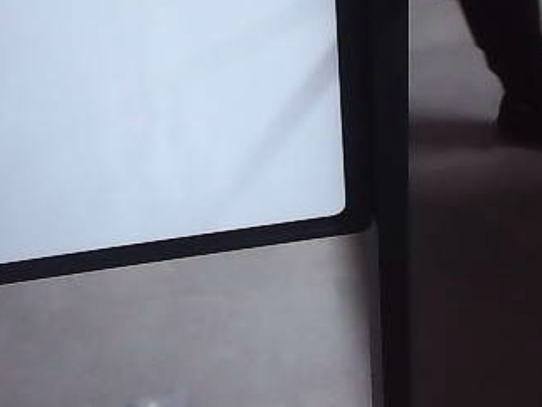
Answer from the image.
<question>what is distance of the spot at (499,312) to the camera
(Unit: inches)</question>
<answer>The depth is 54.5 inches.</answer>
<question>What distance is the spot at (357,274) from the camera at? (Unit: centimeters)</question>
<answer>It's 149.6 centimeters away.</answer>
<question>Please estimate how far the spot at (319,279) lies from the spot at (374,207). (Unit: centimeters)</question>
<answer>I'd say 101.2 centimeters.</answer>
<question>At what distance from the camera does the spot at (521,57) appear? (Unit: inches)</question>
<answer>Looks like 63.7 inches.</answer>
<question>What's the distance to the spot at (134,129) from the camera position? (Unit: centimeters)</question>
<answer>I'd estimate 44.3 centimeters.</answer>
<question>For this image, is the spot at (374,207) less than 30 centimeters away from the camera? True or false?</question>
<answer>False.</answer>
